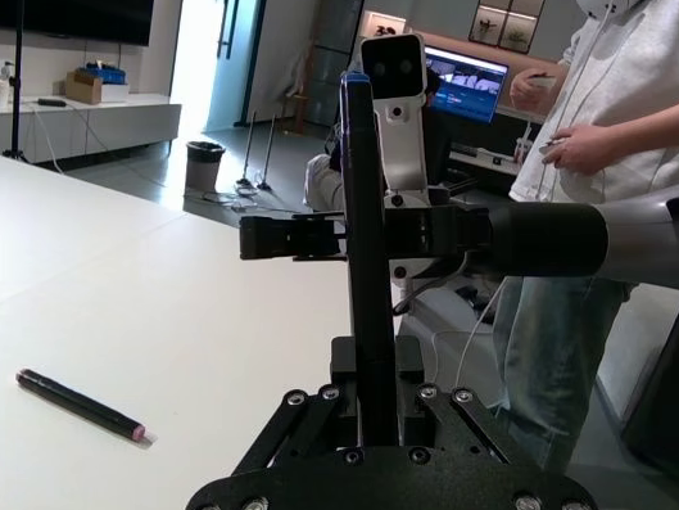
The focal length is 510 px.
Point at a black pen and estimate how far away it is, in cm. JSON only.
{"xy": [53, 392], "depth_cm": 49.1}
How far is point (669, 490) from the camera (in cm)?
159.2
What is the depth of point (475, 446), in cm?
14.3
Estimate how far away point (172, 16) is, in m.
3.90
